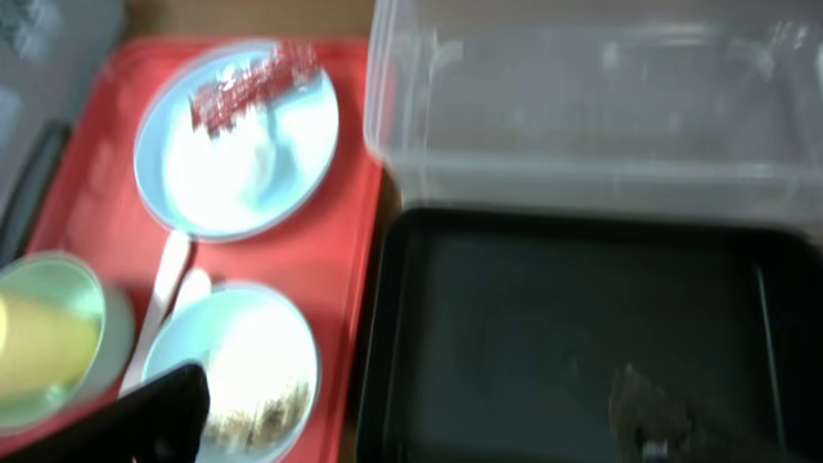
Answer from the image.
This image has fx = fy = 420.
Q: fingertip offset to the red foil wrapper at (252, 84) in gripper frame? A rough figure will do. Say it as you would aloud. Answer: left fourteen centimetres, then up four centimetres, then forward thirty centimetres
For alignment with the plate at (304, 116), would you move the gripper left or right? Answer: left
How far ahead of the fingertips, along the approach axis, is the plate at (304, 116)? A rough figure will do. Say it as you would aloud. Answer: thirty centimetres
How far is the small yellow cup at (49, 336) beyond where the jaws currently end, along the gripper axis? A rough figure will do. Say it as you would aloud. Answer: fifteen centimetres
